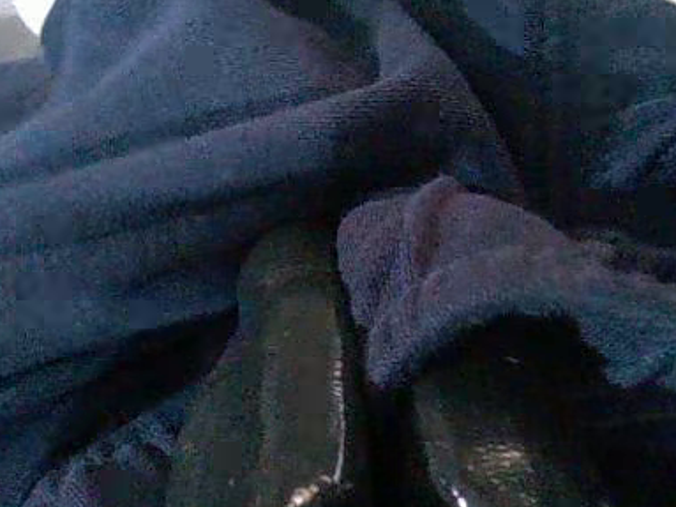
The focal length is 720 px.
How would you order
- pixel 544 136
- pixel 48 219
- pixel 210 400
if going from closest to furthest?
1. pixel 210 400
2. pixel 48 219
3. pixel 544 136

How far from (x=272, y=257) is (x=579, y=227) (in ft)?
0.162

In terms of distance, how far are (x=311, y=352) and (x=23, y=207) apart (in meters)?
0.045

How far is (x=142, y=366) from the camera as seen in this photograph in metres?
0.093

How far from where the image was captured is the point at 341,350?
6.1 centimetres

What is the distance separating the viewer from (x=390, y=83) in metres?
0.087

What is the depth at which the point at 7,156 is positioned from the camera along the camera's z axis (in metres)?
0.093

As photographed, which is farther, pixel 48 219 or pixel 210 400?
pixel 48 219

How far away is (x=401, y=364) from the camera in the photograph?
0.060 meters

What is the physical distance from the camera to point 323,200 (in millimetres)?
85

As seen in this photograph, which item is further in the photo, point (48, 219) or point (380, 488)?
point (48, 219)

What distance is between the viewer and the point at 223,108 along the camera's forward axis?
93 millimetres

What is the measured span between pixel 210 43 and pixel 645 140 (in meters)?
0.062

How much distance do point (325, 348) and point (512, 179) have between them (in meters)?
0.044

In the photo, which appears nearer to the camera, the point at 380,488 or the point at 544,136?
the point at 380,488

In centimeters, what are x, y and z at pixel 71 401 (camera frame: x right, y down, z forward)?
(-3.5, 1.9, 9.1)

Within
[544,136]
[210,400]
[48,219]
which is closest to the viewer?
[210,400]

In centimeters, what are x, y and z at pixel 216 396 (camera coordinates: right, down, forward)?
(-1.1, 1.2, 6.1)

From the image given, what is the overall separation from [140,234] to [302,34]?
38mm

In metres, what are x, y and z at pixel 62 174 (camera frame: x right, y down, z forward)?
(-0.035, -0.010, 0.088)

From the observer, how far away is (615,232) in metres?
0.098

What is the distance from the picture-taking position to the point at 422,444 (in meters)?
0.056

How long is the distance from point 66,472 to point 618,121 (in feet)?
0.285
